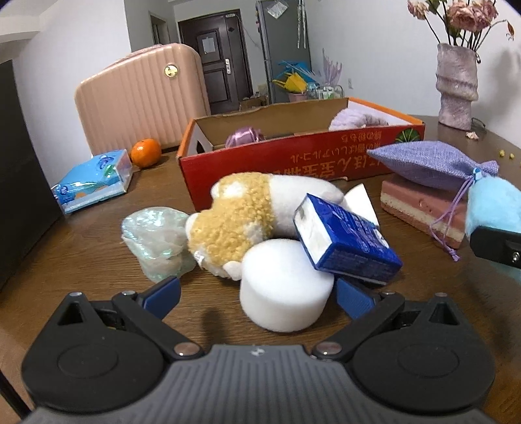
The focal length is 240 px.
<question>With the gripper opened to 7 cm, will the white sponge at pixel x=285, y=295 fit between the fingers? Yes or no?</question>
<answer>yes</answer>
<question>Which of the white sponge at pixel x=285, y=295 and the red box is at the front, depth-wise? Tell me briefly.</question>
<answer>The white sponge, I think.</answer>
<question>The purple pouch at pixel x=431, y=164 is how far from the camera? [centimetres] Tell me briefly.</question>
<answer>About 16.4 cm.</answer>
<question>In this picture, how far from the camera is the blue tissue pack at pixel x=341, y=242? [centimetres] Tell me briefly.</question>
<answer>Its depth is about 12.9 cm.</answer>
